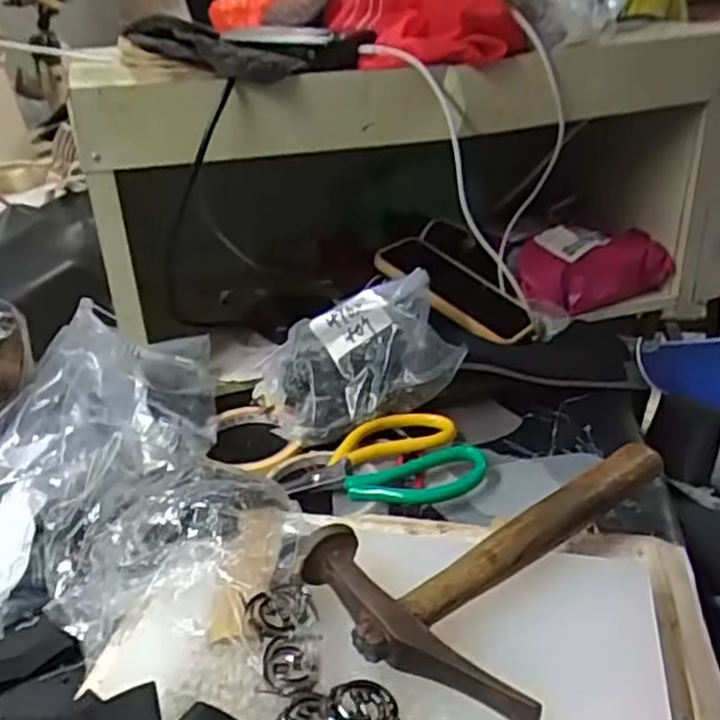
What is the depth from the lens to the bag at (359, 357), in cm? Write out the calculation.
Edges: (283, 437), (465, 348)
True span across the view ~ 17.2 cm
Span in pixels = sqrt((465 - 283)**2 + (437 - 348)**2) = 203 px
Focal length ~ 750 px
Depth = focal length * true span / span in pixels = 750 * 17.2 / 203 = 63.5 cm
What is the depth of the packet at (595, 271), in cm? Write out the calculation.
Edges: (525, 294), (666, 248)
True span across the view ~ 15.7 cm
Span in pixels = sqrt((666 - 525)**2 + (294 - 248)**2) = 148 px
Depth = focal length * true span / span in pixels = 750 * 15.7 / 148 = 79.6 cm
